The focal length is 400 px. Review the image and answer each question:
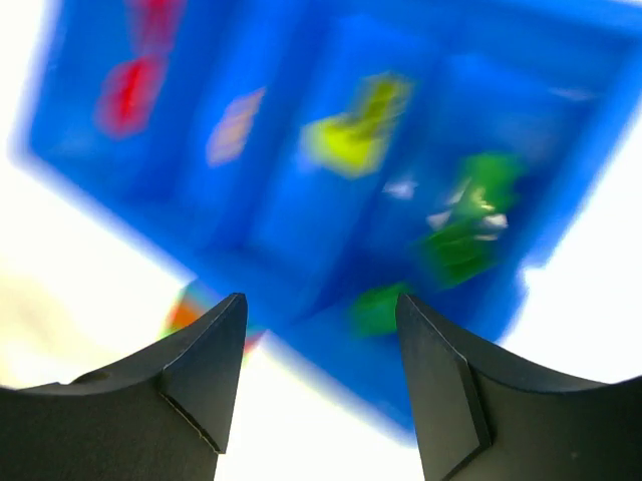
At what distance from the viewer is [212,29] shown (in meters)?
0.273

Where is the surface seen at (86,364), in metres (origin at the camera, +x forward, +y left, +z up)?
(0.404, 0.250, -0.123)

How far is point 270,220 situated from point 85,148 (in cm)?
17.0

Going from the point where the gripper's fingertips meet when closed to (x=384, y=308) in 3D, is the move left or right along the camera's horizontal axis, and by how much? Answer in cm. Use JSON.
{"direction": "right", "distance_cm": 3.5}

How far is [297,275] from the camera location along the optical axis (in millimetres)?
284

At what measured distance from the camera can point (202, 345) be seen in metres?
0.093

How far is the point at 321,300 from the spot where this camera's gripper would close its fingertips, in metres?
0.087

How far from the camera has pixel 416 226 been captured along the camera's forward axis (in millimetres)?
253

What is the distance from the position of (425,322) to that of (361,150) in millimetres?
142

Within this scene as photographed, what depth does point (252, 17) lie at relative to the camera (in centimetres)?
29.1

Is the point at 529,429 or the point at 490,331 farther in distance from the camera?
the point at 490,331

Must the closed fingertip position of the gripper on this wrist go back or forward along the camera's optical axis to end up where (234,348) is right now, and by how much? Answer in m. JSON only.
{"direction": "back", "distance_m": 0.024}

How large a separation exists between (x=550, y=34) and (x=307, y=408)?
0.906 feet

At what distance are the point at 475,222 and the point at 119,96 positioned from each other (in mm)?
282

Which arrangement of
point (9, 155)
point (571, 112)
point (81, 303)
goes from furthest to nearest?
point (9, 155) > point (81, 303) > point (571, 112)

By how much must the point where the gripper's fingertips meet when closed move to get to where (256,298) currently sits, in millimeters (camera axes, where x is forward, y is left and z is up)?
(77, 38, -9)

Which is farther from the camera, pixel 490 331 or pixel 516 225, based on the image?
pixel 516 225

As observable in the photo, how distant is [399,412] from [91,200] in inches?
9.14

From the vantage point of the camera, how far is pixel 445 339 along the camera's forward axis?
3.79 inches

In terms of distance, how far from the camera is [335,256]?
21.9 centimetres

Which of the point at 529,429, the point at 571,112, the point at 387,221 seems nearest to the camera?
the point at 529,429

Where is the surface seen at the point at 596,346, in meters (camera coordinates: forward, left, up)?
(0.221, -0.152, -0.057)

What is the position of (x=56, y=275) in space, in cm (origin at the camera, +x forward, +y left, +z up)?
(41.5, 28.8, -3.2)

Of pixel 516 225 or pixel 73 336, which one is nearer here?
pixel 516 225

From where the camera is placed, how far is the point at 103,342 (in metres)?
0.391

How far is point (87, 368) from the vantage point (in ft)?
1.326

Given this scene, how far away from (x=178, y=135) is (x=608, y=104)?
0.264 meters
